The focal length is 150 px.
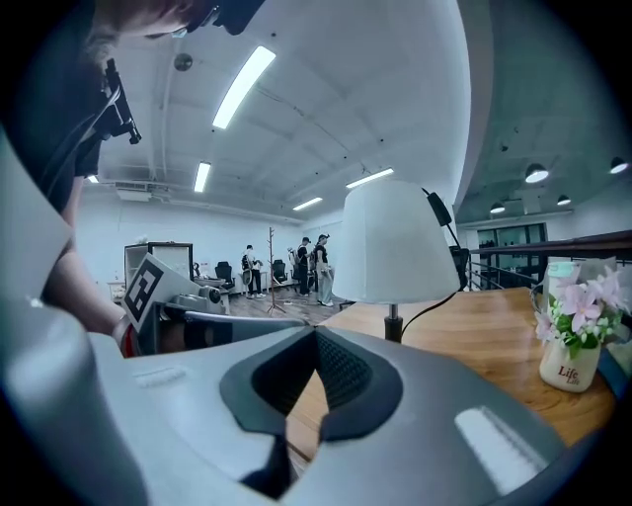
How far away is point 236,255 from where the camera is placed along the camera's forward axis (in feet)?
14.942

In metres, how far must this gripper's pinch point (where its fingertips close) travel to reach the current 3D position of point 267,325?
0.036

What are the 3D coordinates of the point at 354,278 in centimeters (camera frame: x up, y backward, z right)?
(-3.4, -18.8, 4.8)

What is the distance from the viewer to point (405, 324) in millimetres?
466

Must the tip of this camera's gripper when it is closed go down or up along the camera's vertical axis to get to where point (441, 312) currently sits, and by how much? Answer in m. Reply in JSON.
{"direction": "down", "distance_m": 0.196}

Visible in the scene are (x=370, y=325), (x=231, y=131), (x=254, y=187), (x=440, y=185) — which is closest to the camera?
(x=370, y=325)

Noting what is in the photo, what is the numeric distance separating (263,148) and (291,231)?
10.636ft

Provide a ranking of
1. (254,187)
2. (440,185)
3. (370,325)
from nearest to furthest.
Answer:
1. (370,325)
2. (440,185)
3. (254,187)

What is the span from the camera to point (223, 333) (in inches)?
4.02

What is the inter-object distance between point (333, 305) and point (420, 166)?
14.396 feet

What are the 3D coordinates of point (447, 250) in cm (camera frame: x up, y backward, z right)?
(0.2, -17.0, 18.4)

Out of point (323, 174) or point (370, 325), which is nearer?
point (370, 325)

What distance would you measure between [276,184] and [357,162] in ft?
8.625

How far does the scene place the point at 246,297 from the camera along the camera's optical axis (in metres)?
4.026

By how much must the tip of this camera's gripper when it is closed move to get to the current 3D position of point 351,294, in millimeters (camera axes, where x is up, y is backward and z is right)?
(-1, -80, 51)

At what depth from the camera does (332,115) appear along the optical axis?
7.204 feet

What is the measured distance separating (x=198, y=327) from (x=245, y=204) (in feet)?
17.730

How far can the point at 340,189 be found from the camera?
481.5cm

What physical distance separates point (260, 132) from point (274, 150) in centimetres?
62.6

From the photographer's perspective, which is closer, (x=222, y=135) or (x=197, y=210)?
(x=222, y=135)

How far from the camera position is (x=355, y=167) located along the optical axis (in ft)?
12.401

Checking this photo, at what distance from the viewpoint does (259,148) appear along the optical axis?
9.519 feet

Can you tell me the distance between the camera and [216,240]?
424.3cm

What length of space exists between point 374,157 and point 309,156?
169.2cm

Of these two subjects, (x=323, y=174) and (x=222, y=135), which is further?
(x=323, y=174)

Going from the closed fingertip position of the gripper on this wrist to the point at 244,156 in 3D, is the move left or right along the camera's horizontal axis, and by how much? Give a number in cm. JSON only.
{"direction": "left", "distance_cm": 175.6}

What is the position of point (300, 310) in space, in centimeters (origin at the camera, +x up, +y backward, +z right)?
(-122.4, -298.6, -33.6)
